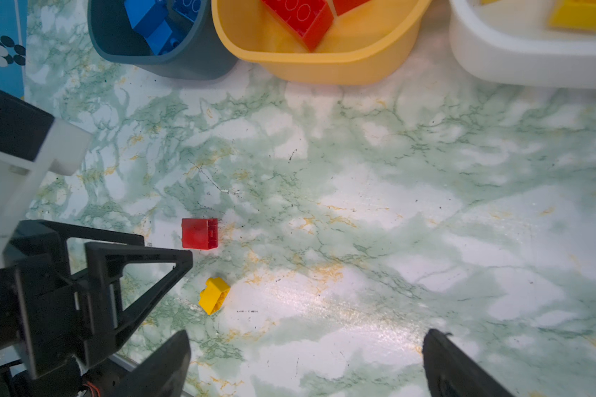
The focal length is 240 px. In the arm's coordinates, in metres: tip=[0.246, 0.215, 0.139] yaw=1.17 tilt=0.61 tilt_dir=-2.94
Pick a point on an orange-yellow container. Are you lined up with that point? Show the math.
Orange-yellow container: at (256, 42)
Where the gripper would land if it went straight down: (355, 271)
Error right in the image ≈ -0.087 m
Error up in the image ≈ 0.203 m
Image right, in the arm's axes = (cos(yaw), sin(yaw)) = (cos(1.17), sin(1.17)) = (0.390, 0.921)
Image up, in the arm's axes = (-sin(yaw), cos(yaw)) = (-0.921, 0.390)
Move = error right * image right + error up * image up = -0.087 * (0.390, 0.921) + 0.203 * (-0.921, 0.390) = (-0.221, -0.001) m
New position = tip + move = (0.246, 0.215) + (-0.221, -0.001) = (0.025, 0.214) m
Length of the move = sqrt((-0.221)^2 + (-0.001)^2) = 0.221 m
Lined up (within 0.02 m)? 0.221 >= 0.02, so no
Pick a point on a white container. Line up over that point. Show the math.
White container: at (505, 45)
Where the gripper would land if it went straight down: (355, 271)
Error right in the image ≈ 0.088 m
Error up in the image ≈ 0.126 m
Image right, in the arm's axes = (cos(yaw), sin(yaw)) = (cos(1.17), sin(1.17)) = (0.390, 0.921)
Image up, in the arm's axes = (-sin(yaw), cos(yaw)) = (-0.921, 0.390)
Move = error right * image right + error up * image up = 0.088 * (0.390, 0.921) + 0.126 * (-0.921, 0.390) = (-0.082, 0.130) m
New position = tip + move = (0.246, 0.215) + (-0.082, 0.130) = (0.164, 0.345) m
Length of the move = sqrt((-0.082)^2 + 0.130^2) = 0.154 m
Lined up before moving (within 0.02 m)? 0.154 >= 0.02, so no
